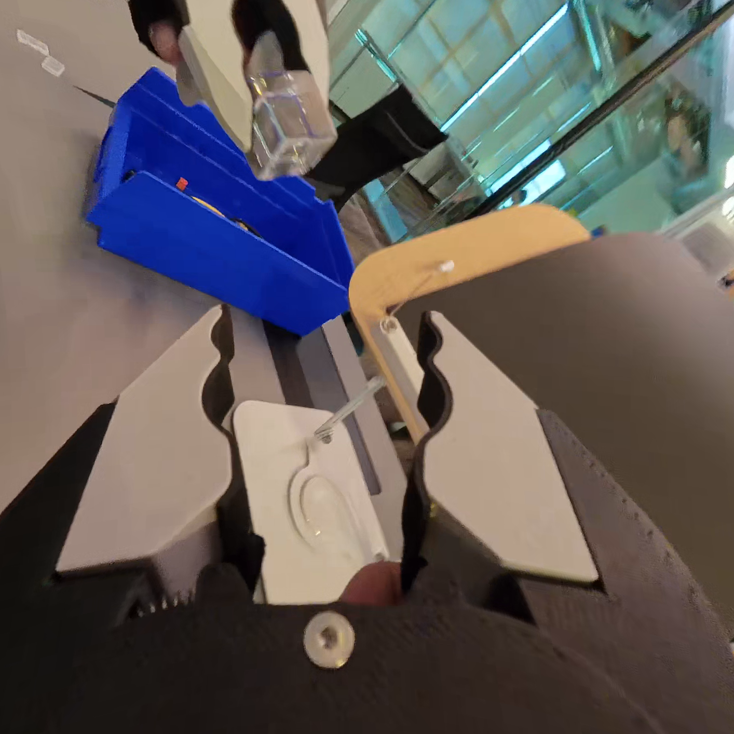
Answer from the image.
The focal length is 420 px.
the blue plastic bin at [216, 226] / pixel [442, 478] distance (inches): 14.2
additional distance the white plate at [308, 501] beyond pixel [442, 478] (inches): 12.4
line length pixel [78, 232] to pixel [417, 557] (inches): 16.3
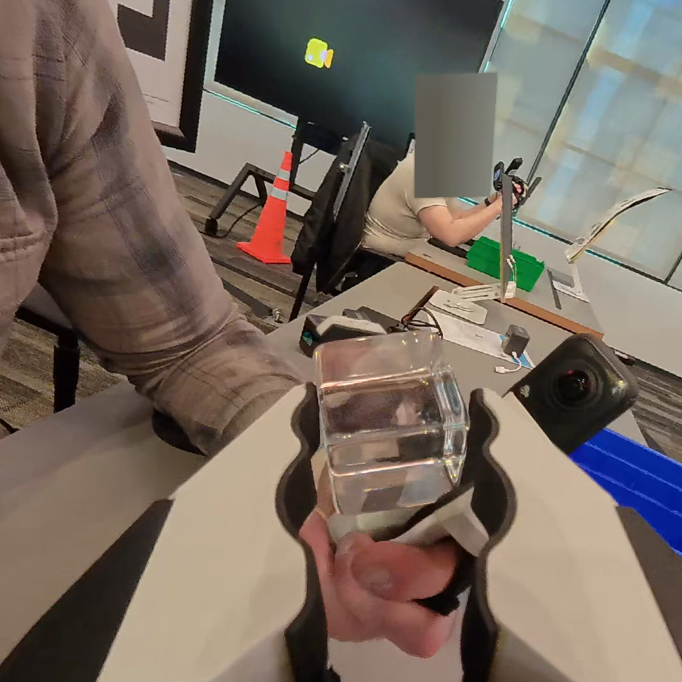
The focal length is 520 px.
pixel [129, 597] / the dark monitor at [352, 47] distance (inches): 159.3
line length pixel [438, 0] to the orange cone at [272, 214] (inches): 62.3
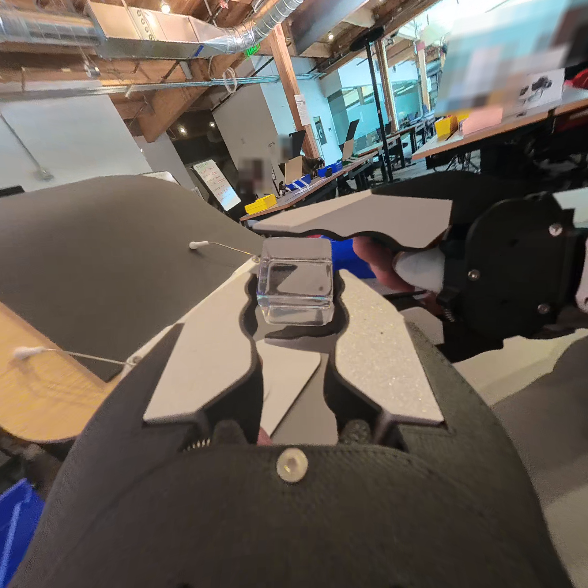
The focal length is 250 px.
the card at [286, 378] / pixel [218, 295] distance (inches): 11.8
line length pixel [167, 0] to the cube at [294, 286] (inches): 211.7
